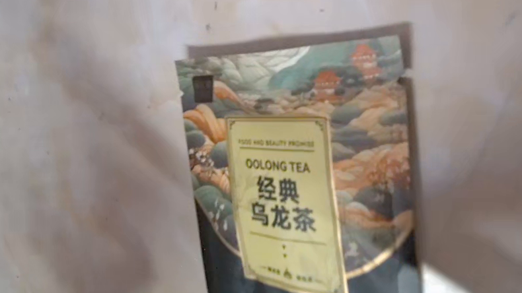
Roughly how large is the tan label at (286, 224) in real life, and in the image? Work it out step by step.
Real span ≈ 5.2 cm
Endpoints: (274, 116), (295, 292)
Span in pixels = √((295 - 274)² + (292 - 116)²) = 177 px
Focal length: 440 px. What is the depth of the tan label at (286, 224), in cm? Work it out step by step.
Distance from the camera = focal length · real span / span in pixels = 440 · 5.2 / 177 = 12.9 cm
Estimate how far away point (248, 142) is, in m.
0.14
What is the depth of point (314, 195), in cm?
13.0
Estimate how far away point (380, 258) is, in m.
0.12
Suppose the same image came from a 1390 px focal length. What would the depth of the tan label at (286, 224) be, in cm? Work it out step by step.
Distance from the camera = focal length · real span / span in pixels = 1390 · 5.2 / 177 = 40.8 cm
